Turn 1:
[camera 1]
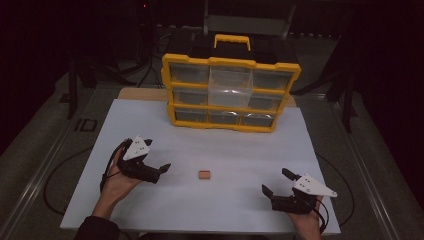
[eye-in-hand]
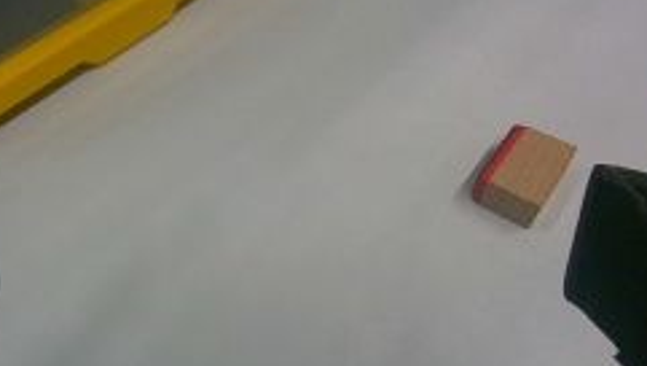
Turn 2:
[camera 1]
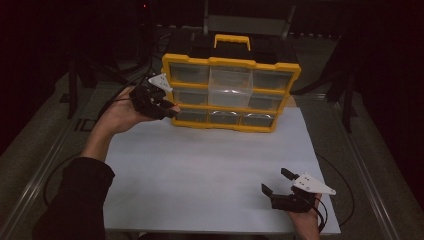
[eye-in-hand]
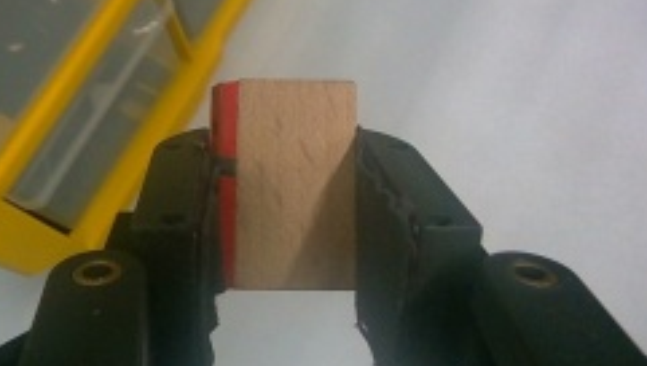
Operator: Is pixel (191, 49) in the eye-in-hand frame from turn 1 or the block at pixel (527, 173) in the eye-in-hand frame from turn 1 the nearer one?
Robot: block at pixel (527, 173) in the eye-in-hand frame from turn 1
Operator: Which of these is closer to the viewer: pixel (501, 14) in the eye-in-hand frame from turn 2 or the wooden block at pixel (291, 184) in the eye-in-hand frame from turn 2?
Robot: wooden block at pixel (291, 184) in the eye-in-hand frame from turn 2
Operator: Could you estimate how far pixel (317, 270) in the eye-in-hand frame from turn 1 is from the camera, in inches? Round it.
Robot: 9
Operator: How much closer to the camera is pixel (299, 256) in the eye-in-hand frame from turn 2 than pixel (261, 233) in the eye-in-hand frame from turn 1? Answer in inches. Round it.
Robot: 6
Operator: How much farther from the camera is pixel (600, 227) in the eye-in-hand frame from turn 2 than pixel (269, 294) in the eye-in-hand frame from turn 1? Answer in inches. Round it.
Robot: 4
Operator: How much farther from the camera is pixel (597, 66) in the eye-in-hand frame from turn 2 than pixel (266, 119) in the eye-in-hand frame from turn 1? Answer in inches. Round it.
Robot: 3
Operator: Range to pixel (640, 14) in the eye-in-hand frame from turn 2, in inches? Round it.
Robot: 14
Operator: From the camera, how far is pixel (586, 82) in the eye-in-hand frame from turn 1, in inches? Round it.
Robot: 11
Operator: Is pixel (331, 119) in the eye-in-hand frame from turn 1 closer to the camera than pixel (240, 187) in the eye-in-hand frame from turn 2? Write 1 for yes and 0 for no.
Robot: 0
